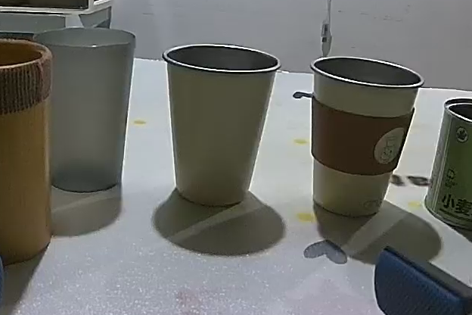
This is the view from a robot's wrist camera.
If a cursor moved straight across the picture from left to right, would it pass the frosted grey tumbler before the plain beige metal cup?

yes

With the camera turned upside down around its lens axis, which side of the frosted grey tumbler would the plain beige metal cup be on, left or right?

left

